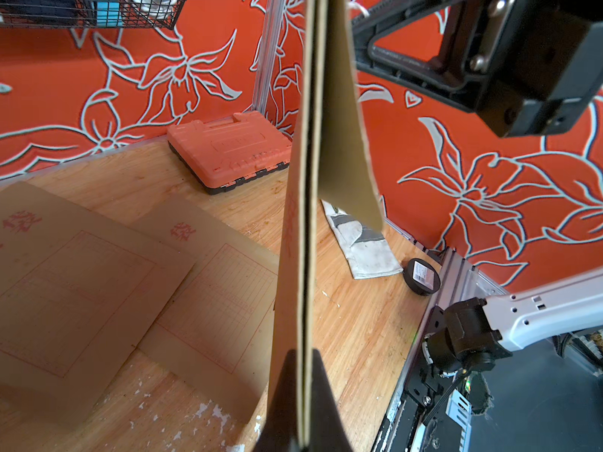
In this image, the depth of the surface at 492,391 is roughly 47.8cm.
Measured from the camera, the surface at 321,320 is 46.2cm away.
The camera sees the surface at 358,387 at a depth of 41.2cm.
The z-distance from the camera to the surface at 46,399 is 30.2cm.
Out of the surface at 104,81 and the surface at 9,241, closest to the camera is the surface at 9,241.
